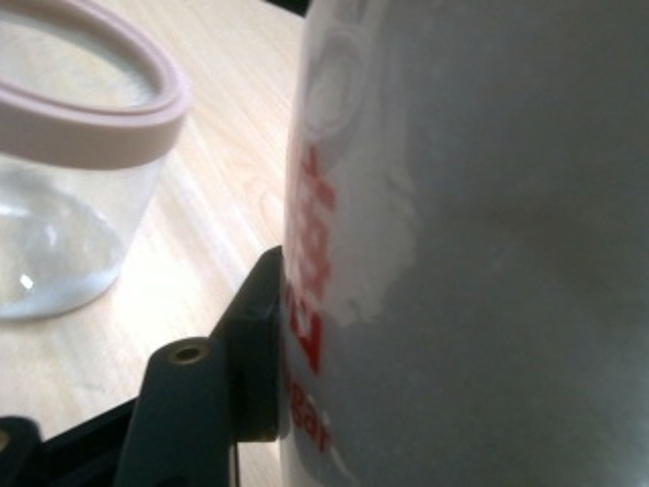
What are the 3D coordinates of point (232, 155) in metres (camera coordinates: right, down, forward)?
(-0.062, -0.060, 0.308)

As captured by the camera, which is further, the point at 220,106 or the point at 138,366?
the point at 220,106

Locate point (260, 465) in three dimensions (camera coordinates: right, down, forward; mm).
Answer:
(-25, 88, 177)

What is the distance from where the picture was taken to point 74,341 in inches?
6.78

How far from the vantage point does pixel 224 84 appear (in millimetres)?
366

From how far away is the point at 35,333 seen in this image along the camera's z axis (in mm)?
167

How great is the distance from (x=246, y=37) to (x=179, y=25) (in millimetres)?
81

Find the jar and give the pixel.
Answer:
(33,173)

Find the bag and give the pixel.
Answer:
(546,244)

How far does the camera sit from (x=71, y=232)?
159mm

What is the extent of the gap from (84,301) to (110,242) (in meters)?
0.028

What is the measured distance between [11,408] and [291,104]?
326 mm

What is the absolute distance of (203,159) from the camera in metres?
0.287

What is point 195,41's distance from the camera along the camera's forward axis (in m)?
0.385

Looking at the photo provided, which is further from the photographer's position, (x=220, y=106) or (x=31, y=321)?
(x=220, y=106)

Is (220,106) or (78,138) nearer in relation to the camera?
(78,138)

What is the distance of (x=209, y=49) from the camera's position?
0.392 meters

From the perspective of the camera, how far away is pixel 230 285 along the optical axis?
9.07 inches

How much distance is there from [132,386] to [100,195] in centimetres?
7.2
